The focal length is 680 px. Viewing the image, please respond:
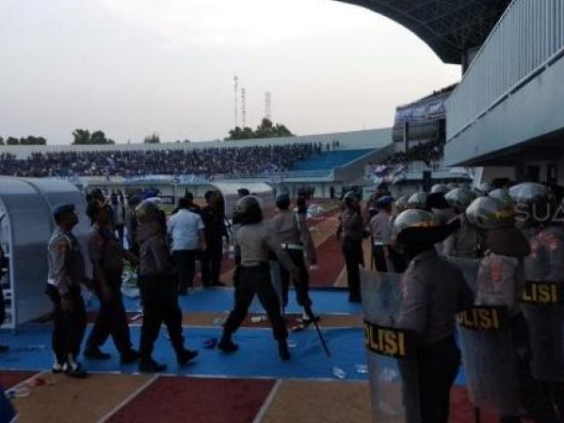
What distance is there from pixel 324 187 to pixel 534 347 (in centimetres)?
6077

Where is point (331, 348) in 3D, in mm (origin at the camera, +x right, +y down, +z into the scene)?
(626, 1714, 8564)

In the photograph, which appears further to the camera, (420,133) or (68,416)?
(420,133)

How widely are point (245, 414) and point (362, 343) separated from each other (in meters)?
3.04

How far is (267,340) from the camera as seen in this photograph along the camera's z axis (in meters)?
9.09

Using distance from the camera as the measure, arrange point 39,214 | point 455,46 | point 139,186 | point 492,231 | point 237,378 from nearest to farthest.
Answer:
point 492,231 < point 237,378 < point 39,214 < point 455,46 < point 139,186

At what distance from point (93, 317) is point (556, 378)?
7.79 m

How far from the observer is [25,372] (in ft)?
25.4

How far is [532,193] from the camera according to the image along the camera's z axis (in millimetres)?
5826

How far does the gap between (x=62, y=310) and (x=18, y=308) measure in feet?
9.23

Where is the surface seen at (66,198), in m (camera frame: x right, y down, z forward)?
(-3.85, -0.24, 12.13)

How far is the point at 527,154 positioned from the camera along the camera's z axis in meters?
12.7

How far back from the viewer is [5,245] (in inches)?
483

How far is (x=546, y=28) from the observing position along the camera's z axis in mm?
7945

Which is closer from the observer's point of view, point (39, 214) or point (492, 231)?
point (492, 231)

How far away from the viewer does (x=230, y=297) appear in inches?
502

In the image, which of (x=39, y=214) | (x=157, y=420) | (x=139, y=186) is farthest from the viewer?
(x=139, y=186)

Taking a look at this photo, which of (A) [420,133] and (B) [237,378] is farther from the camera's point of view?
(A) [420,133]

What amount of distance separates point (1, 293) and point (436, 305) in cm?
657

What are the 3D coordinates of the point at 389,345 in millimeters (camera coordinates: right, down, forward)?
(593, 739, 3775)

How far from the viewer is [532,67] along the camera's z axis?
8.75 m

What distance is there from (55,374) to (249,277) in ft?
7.97

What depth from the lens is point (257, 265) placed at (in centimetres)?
795
